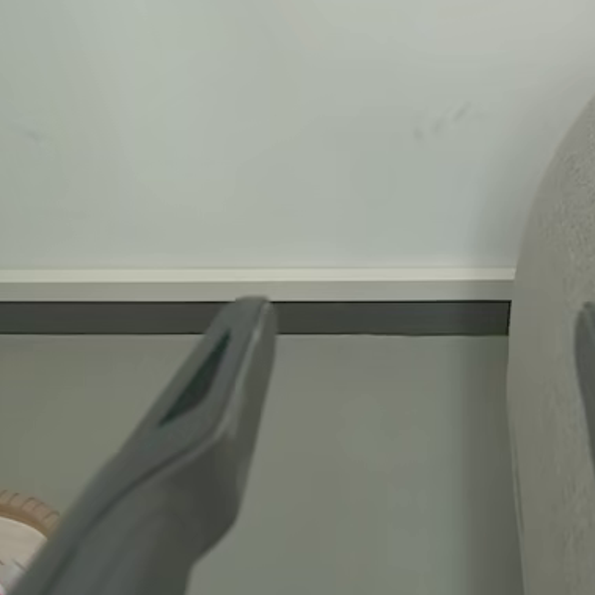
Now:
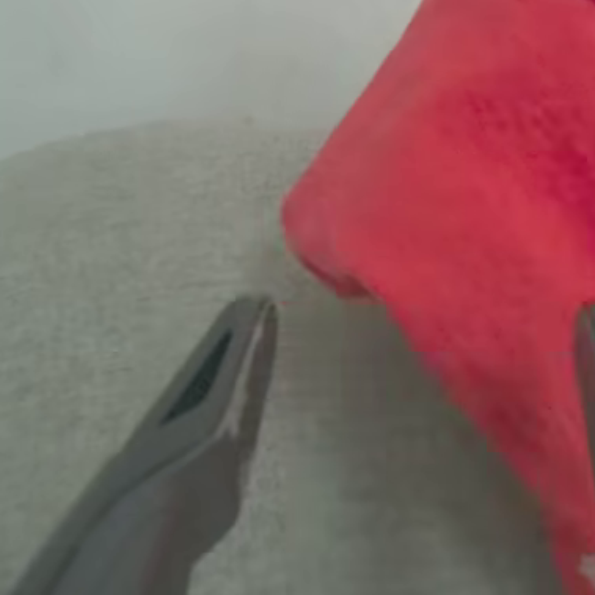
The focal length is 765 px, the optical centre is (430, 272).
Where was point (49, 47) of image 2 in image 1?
[547, 11]
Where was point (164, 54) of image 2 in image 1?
out of view
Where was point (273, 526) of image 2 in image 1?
out of view
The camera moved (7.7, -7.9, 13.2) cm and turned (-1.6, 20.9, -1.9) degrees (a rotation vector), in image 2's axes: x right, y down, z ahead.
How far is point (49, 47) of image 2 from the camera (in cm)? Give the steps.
Same point in image 1: (547, 11)
Lens distortion: small
Without the rotation = (547, 11) rotated by (1.6, -20.9, 1.9) degrees = (274, -16)
Shift in x = 274 - 49 = 225 px
Pixels from centre = 274 - 430 = -156 px
Depth = (focal length * move right - pixels from centre * move ahead) / shift = (765 * 7.7 - (-156) * 13.2) / 225 = (5890.5 - (-2059.2)) / 225 = 7949.7 / 225 = 35.3 cm
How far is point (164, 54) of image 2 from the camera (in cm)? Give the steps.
Same point in image 1: out of view, so can't triangulate
Estimated depth: about 36.5 cm
